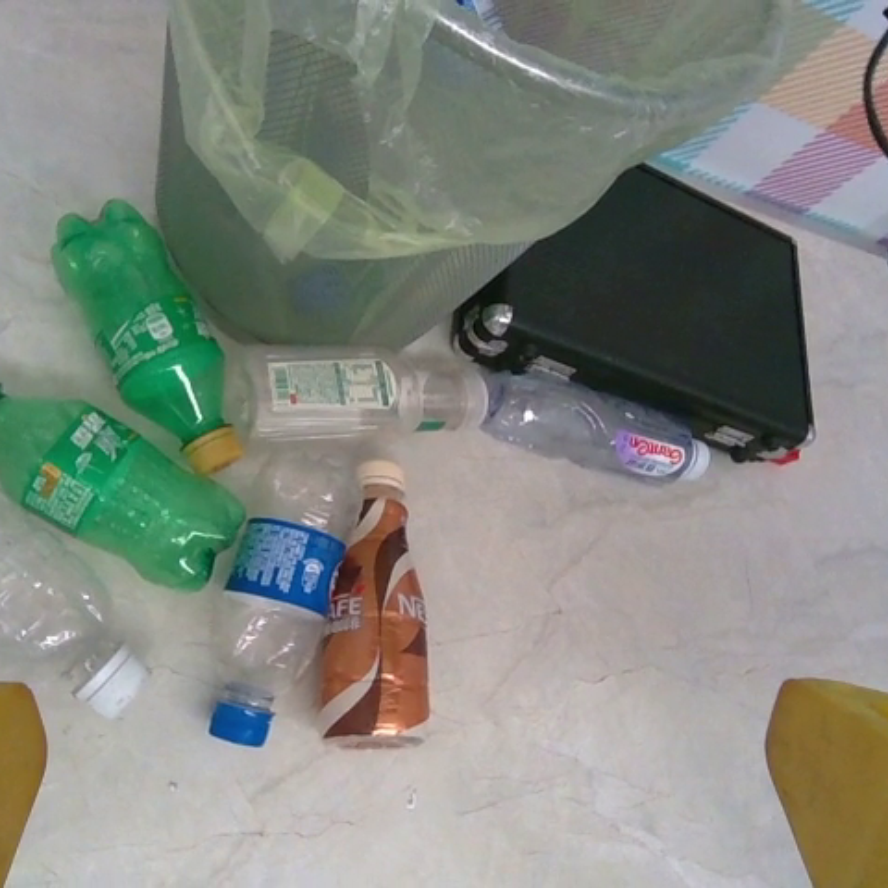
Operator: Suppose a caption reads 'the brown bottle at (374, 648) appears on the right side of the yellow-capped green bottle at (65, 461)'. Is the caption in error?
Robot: No.
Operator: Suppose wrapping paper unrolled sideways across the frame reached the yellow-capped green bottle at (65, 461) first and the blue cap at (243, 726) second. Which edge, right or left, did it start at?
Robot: Left.
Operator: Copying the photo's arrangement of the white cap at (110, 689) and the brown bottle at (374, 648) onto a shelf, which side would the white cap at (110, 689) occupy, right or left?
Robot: Left.
